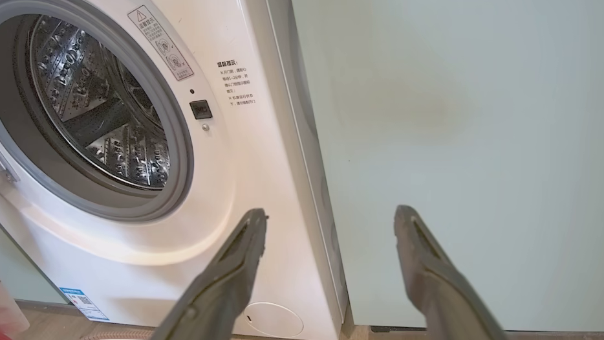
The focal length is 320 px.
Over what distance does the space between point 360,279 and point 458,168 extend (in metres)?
0.231

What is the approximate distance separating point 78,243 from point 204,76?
43.3 centimetres

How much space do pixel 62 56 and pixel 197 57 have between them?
48.0cm

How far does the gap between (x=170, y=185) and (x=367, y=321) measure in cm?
38.4

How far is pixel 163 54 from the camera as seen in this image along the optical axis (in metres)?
0.358

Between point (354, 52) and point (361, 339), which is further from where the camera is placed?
point (361, 339)

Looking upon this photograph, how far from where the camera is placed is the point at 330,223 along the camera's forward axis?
17.23 inches

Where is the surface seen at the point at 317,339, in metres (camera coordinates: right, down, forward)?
(0.029, 0.317, 0.587)

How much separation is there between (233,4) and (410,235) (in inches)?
11.16

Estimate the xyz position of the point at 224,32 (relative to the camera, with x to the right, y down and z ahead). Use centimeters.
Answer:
(-7.5, -13.2, 31.0)

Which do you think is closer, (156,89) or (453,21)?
(453,21)

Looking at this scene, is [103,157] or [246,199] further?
[103,157]

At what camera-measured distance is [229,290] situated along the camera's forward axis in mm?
77

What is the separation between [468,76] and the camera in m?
0.287

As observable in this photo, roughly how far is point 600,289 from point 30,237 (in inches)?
37.00

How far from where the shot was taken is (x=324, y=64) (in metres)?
0.310

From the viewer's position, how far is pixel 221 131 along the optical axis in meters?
0.395

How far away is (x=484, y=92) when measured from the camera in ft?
0.955

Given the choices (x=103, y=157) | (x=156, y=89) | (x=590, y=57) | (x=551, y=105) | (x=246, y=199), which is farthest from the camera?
(x=103, y=157)

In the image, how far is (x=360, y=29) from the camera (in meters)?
0.286

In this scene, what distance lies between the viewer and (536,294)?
1.374 ft

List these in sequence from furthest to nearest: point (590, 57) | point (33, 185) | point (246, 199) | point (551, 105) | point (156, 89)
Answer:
point (33, 185) → point (246, 199) → point (156, 89) → point (551, 105) → point (590, 57)

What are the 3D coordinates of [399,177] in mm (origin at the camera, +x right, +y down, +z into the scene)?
(114, 10, 362)
